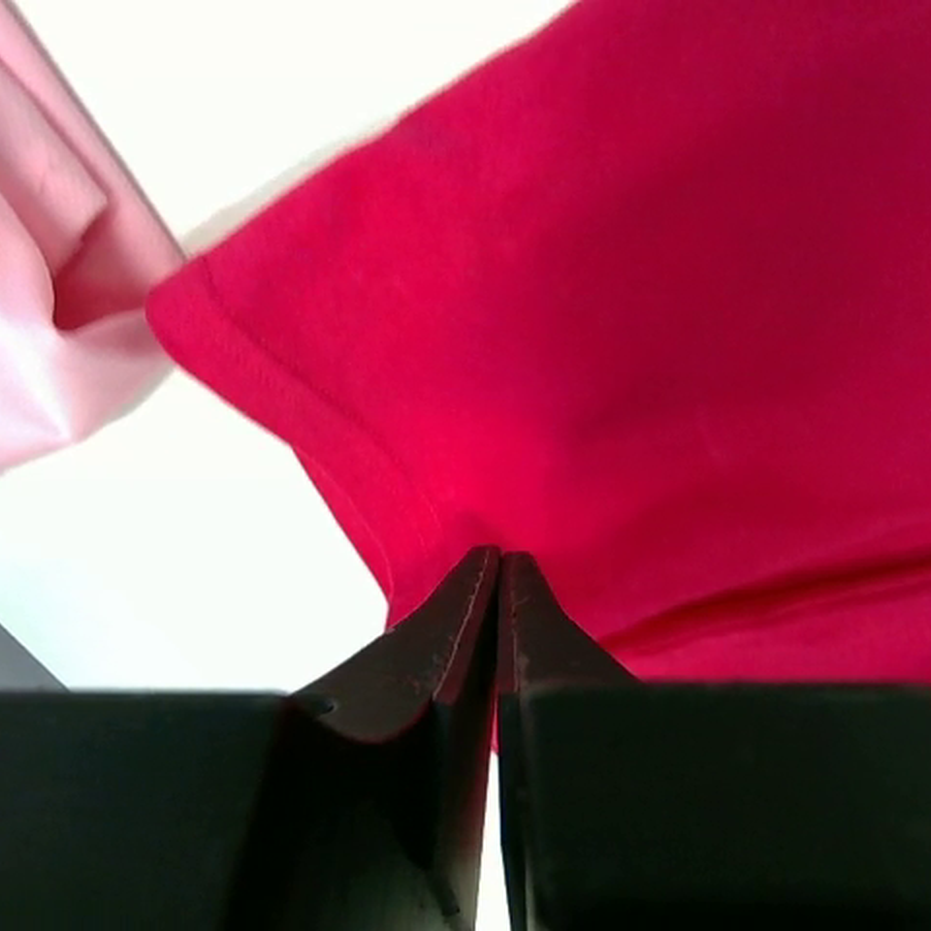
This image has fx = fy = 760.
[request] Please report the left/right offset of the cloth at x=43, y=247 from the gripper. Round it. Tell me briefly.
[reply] About 10 centimetres left, I think.
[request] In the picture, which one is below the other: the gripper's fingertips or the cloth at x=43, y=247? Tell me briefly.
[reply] The gripper's fingertips appear below the cloth at x=43, y=247 in the picture.
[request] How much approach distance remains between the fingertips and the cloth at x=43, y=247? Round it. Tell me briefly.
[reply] 6 centimetres forward.
